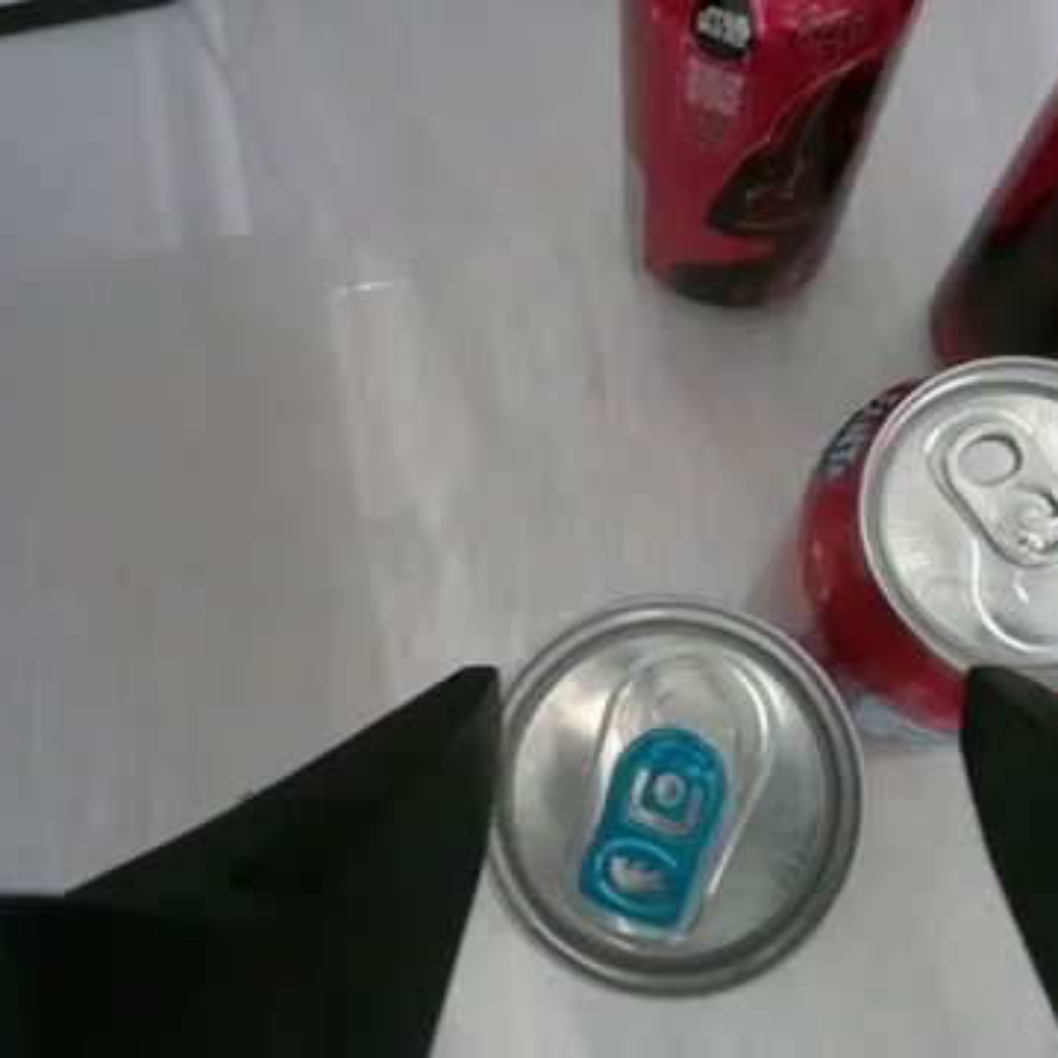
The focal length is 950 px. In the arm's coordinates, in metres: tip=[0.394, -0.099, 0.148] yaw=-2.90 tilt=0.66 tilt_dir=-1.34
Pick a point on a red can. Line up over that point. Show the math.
Red can: pixel (1027, 530)
Spot straight below the gripper: (713, 722)
Offset right in the picture ≈ 0.051 m
Offset up in the picture ≈ 0.030 m
Picture right, in the arm's axes = (cos(yaw), sin(yaw)) = (cos(-2.90), sin(-2.90)) = (-0.971, -0.239)
Picture up, in the arm's axes = (-sin(yaw), cos(yaw)) = (0.239, -0.971)
Move = offset right × picture right + offset up × picture up = 0.051 × (-0.971, -0.239) + 0.030 × (0.239, -0.971) = (-0.042, -0.041) m
Target = tip + move = (0.394, -0.099) + (-0.042, -0.041) = (0.352, -0.140) m
Distance to move = √((-0.042)² + (-0.041)²) = 0.059 m
Lined up already (within 0.02 m)? 0.059 ≥ 0.02, so no
